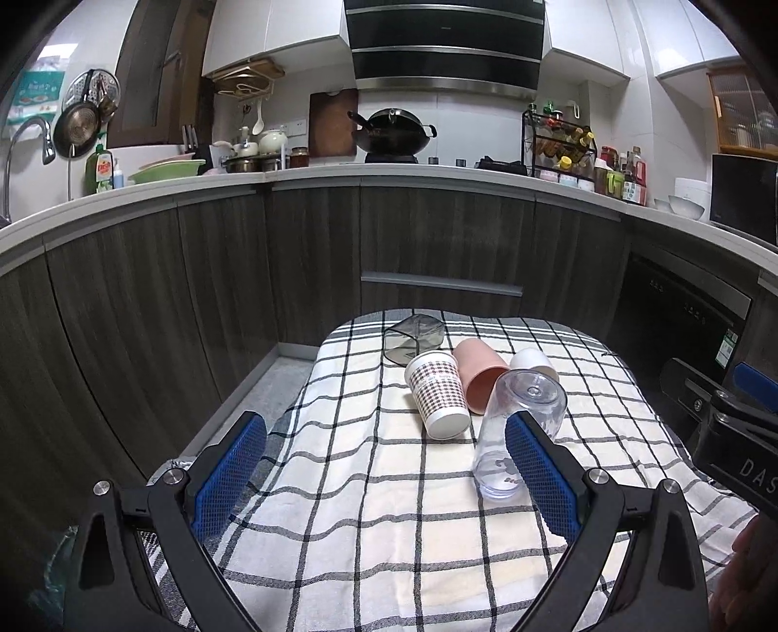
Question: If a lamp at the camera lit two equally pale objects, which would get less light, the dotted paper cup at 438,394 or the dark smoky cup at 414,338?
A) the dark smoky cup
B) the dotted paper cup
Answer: A

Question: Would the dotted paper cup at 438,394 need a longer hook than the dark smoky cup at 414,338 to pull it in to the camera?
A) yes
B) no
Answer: B

